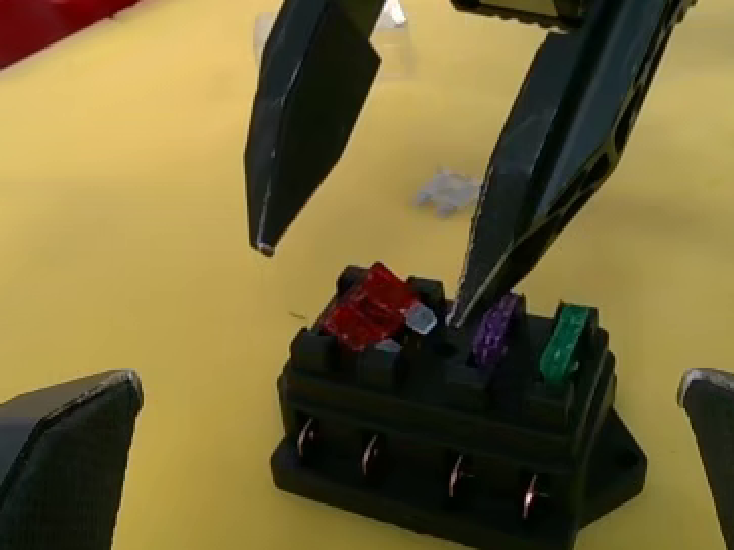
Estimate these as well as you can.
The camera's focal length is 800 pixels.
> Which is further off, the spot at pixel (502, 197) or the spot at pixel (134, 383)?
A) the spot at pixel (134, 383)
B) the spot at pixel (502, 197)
B
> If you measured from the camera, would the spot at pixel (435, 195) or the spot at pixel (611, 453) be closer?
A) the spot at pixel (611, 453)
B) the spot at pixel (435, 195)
A
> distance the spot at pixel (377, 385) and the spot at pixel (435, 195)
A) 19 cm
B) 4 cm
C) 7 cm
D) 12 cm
D
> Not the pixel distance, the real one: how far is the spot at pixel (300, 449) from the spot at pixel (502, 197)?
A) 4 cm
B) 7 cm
B
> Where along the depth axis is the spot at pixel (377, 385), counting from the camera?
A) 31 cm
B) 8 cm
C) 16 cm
C
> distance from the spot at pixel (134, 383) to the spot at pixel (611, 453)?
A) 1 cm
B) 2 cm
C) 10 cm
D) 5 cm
C
